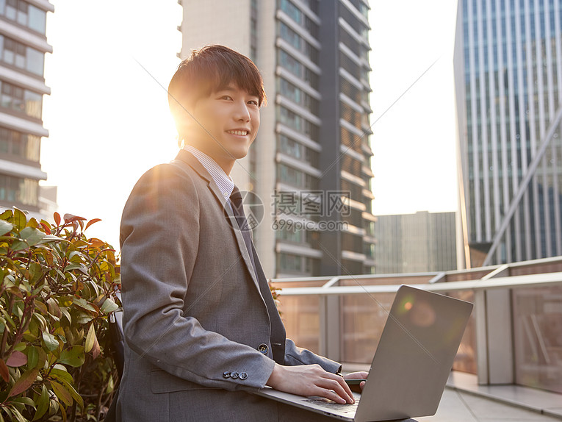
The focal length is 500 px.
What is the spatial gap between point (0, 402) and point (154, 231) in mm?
370

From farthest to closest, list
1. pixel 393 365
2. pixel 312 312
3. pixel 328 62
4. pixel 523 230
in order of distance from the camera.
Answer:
1. pixel 523 230
2. pixel 328 62
3. pixel 312 312
4. pixel 393 365

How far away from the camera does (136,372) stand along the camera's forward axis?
711 millimetres

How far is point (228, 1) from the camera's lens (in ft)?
100

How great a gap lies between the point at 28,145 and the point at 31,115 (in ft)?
5.06

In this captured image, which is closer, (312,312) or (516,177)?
(312,312)

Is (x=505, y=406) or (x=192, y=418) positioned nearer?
(x=192, y=418)

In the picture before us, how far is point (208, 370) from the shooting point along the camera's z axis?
646mm

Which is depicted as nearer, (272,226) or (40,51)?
(272,226)

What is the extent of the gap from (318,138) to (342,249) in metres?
8.81

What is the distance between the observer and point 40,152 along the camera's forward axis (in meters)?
24.9

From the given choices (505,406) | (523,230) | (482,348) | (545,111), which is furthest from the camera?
(545,111)

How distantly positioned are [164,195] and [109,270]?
495mm

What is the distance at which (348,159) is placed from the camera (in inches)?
1564

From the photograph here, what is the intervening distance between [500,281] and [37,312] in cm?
286

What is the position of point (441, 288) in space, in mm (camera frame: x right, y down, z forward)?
(1190, 576, 3676)

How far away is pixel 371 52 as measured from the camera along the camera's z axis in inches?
1720

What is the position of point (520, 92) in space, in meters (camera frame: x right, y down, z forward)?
(24.45, -12.12, 50.42)

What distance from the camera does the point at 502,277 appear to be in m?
3.28

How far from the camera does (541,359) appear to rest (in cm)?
304

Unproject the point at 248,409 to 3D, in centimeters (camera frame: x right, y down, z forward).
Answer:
(-4, 27, 68)

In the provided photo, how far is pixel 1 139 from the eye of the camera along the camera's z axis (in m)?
23.4

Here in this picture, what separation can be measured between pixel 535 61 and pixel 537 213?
18.4m
